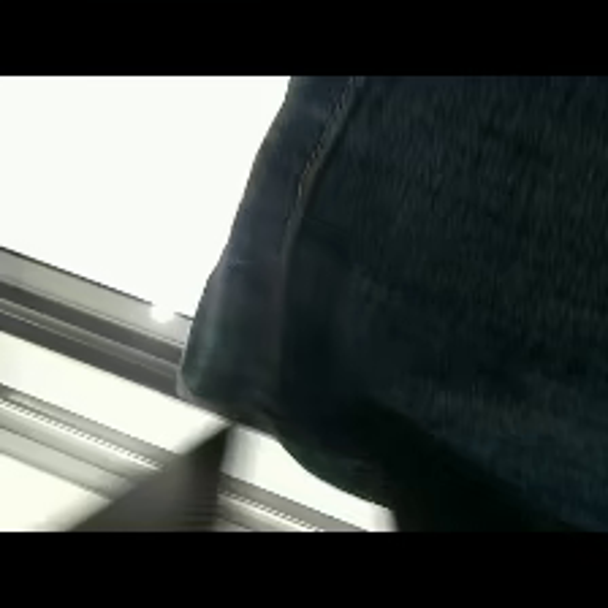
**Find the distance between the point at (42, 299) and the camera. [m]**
0.266

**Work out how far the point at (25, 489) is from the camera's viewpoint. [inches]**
12.0

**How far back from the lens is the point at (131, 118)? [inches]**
8.7

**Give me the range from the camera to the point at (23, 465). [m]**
0.301

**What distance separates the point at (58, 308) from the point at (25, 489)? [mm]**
99

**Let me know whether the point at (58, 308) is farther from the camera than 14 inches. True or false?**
false

